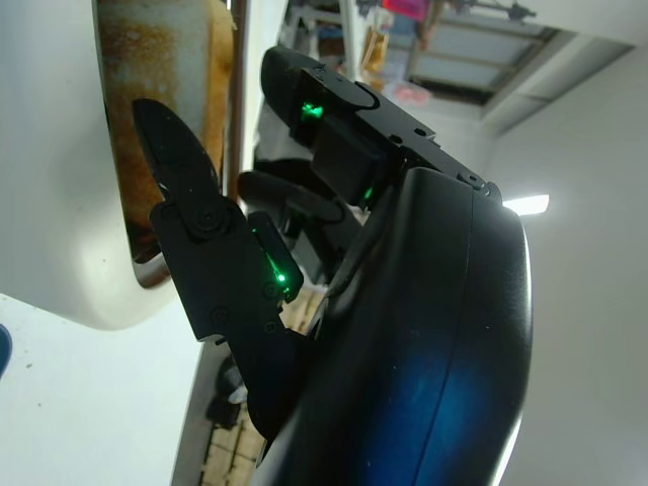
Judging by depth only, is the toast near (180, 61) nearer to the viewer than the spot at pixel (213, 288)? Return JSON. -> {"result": false}
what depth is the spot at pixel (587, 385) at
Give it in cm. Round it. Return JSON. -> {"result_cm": 170}
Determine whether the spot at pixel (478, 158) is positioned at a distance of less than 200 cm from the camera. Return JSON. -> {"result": false}
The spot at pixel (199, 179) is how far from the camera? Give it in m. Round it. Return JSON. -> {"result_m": 0.08}
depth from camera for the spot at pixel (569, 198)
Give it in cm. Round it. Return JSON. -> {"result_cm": 220}
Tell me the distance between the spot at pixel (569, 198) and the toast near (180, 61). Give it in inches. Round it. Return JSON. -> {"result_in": 112}
